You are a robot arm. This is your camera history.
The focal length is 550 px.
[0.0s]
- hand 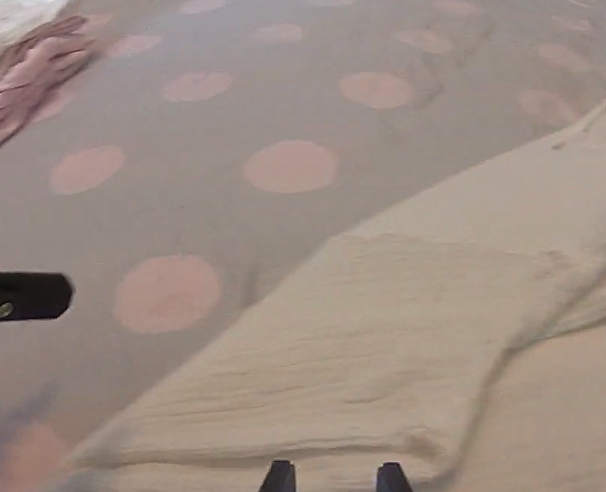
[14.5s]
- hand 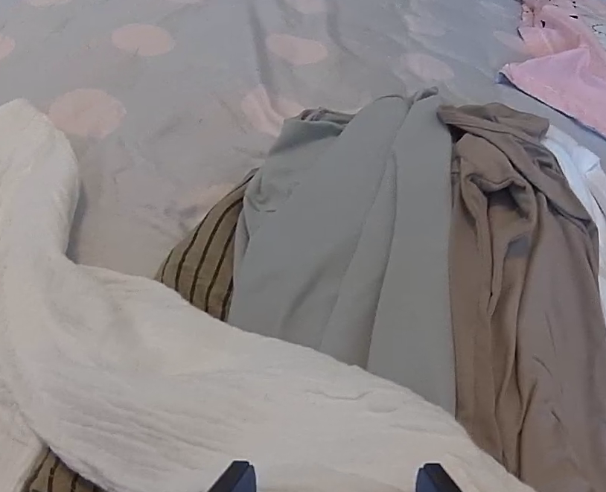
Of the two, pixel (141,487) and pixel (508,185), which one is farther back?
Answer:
The farther one is pixel (508,185).
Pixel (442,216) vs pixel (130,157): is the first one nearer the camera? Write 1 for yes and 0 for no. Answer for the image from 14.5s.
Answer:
1
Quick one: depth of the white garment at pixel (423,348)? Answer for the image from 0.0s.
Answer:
That's 304 mm.
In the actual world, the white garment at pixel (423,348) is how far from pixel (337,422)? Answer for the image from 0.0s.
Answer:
I get 66 mm.
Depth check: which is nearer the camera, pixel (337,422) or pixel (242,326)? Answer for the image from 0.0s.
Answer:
That would be pixel (337,422).
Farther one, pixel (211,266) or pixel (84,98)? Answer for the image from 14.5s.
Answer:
Pixel (84,98) is deeper.
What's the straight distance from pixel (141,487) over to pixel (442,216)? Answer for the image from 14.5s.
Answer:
Around 223 mm.
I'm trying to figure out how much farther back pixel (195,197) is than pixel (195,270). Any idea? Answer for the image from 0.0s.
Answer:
Around 58 mm deeper.
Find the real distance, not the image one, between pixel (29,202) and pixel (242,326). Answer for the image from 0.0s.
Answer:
roughly 259 mm
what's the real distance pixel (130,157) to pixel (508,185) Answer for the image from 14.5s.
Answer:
Just about 285 mm.
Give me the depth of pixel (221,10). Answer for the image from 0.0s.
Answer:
Depth: 749 mm.
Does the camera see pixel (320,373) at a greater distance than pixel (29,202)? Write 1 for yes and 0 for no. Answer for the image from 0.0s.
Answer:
0
